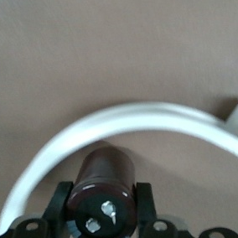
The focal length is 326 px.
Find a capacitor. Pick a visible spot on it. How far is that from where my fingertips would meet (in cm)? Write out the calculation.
Where the fingertips would meet: pixel (103, 213), depth ≈ 16.4 cm
Capacitor: pixel (102, 198), depth ≈ 13.3 cm
Forward = object depth − fingertip depth = 13.3 − 16.4 = -3.1 cm
Right of the fingertips ≈ 0.1 cm
Down from the fingertips ≈ -1.8 cm
Straight-line distance = √(forward² + right² + down²) = √((-3.1)² + 0.1² + (-1.8)²) = 3.6 cm
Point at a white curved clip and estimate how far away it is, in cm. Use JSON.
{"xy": [130, 127], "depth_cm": 16.4}
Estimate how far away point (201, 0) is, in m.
0.174
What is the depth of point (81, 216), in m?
0.134
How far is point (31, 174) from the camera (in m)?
0.159
